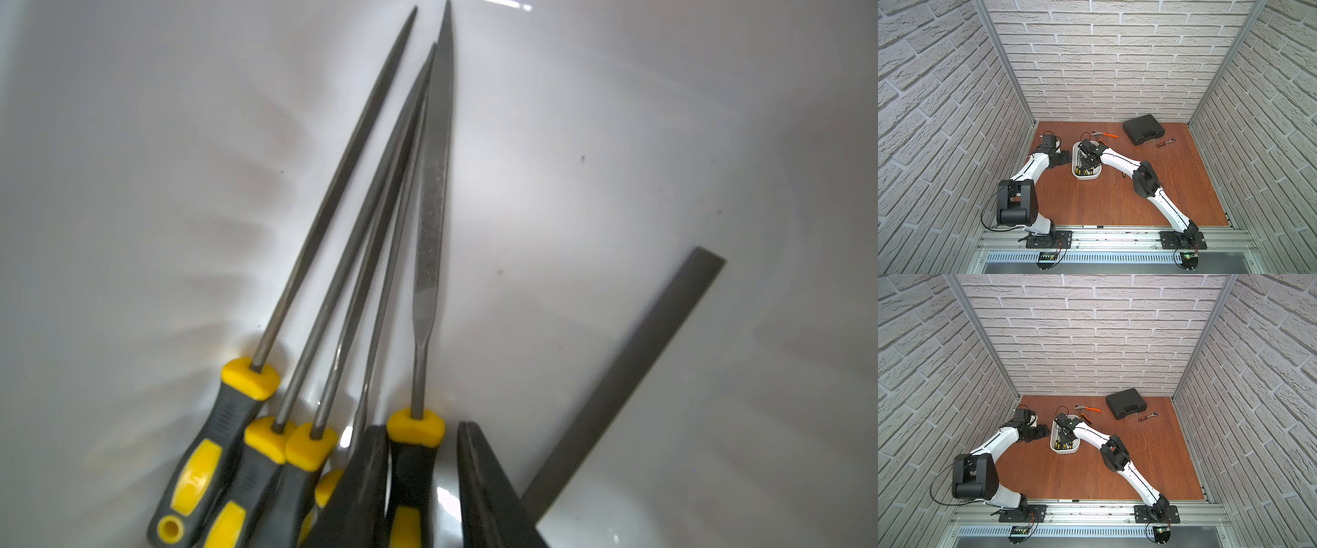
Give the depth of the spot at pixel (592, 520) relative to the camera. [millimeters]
91
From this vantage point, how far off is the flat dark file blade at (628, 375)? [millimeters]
88
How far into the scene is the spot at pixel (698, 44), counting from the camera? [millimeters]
82
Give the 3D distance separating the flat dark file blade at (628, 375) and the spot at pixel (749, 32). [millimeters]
91
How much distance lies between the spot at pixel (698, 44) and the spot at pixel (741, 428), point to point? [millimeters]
99
